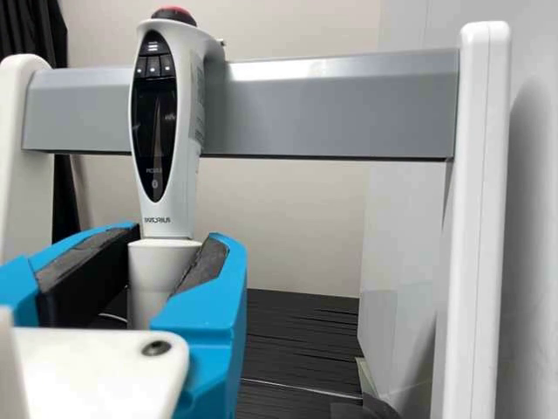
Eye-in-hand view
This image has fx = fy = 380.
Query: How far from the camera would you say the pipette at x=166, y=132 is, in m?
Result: The depth is 0.132 m.
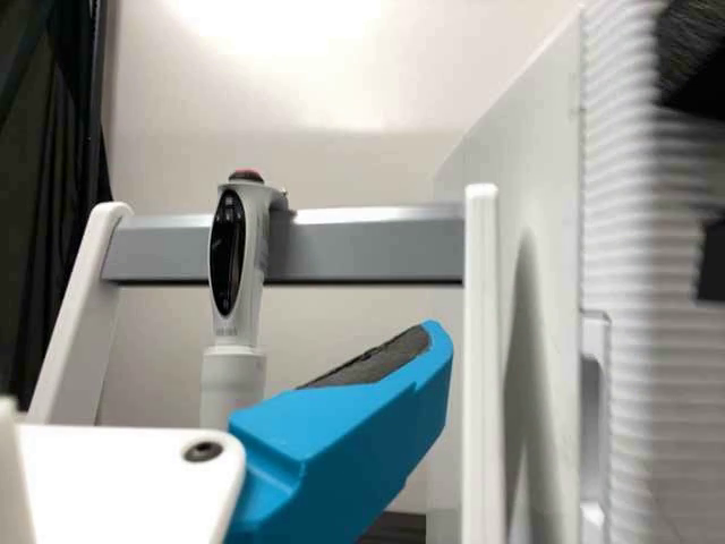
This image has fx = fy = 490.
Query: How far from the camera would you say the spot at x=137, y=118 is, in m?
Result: The depth is 1.147 m.
